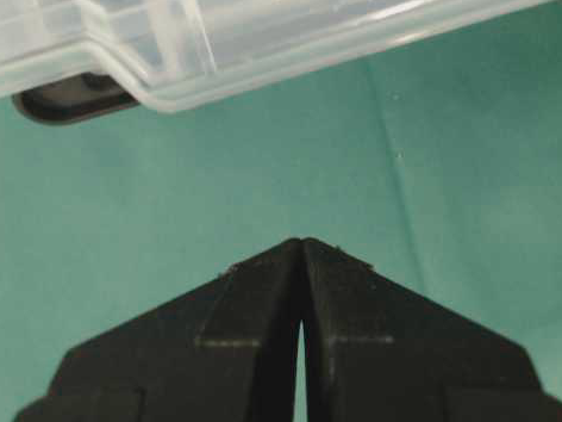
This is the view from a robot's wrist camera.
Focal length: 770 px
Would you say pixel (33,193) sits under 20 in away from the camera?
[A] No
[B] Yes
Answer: [B] Yes
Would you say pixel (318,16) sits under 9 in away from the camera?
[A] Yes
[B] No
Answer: [A] Yes
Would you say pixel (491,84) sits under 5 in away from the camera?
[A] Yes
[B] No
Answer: [B] No
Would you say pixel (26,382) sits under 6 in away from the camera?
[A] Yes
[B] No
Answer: [B] No
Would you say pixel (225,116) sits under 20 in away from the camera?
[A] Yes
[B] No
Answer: [A] Yes
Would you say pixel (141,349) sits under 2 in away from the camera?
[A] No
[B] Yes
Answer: [A] No
